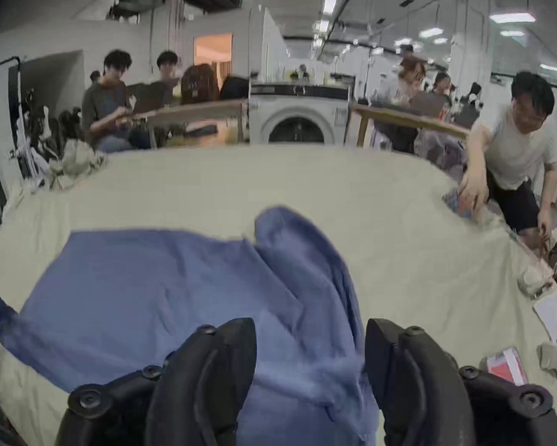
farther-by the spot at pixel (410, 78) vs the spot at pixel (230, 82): 0.27 m.
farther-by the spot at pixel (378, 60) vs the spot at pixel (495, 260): 5.19 m.
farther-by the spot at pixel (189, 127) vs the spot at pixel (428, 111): 0.58 m.
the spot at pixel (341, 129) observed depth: 1.20 m.
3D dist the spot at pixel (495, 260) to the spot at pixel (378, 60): 8.14 m.
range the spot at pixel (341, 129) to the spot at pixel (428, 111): 0.85 m.
